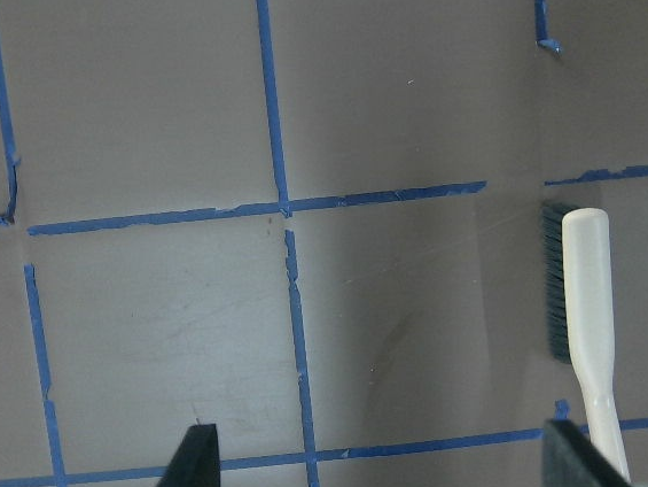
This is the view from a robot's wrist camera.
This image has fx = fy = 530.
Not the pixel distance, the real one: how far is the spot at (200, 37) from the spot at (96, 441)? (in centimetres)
About 38.7 centimetres.

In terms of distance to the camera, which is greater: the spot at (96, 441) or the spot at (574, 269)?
The spot at (96, 441).

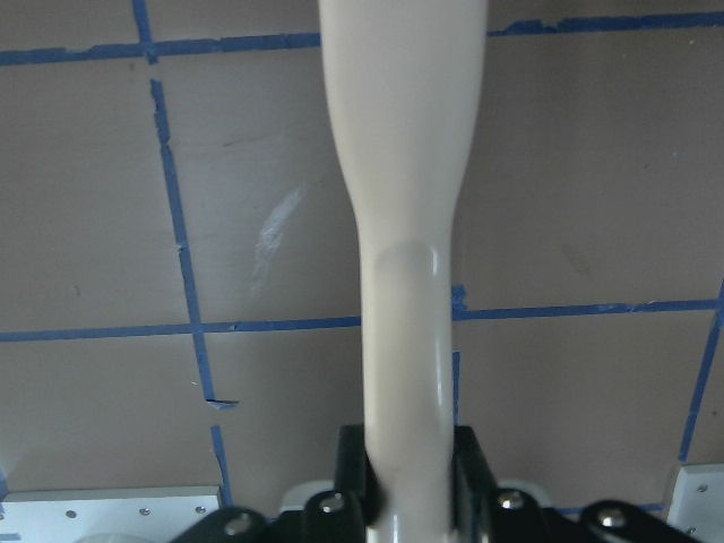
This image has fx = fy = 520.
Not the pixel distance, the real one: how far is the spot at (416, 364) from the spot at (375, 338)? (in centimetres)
About 1.3 centimetres.

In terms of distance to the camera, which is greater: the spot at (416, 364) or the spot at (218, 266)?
The spot at (218, 266).

